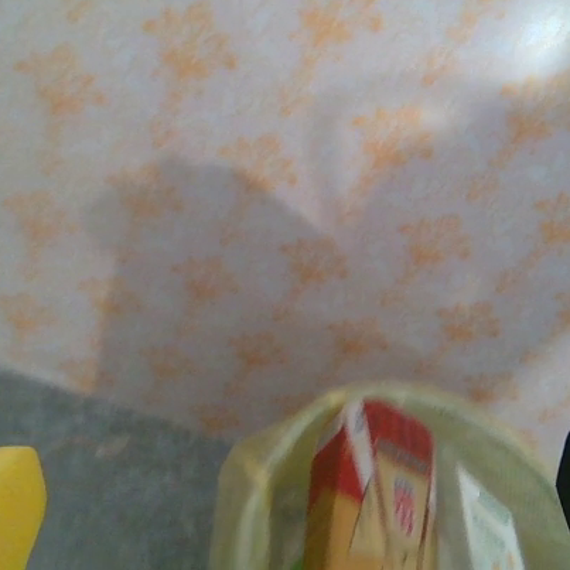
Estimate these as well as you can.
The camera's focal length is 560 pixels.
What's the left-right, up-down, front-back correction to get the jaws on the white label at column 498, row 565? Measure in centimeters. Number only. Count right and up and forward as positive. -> (+11.8, -23.4, +14.5)
